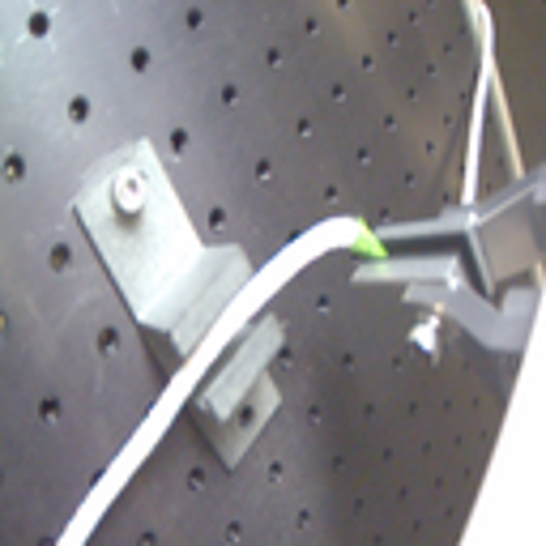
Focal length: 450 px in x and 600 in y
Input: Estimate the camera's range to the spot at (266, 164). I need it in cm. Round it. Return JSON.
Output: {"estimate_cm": 17}
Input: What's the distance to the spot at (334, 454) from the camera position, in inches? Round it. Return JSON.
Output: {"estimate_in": 7}
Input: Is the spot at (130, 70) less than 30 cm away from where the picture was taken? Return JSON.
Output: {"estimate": true}
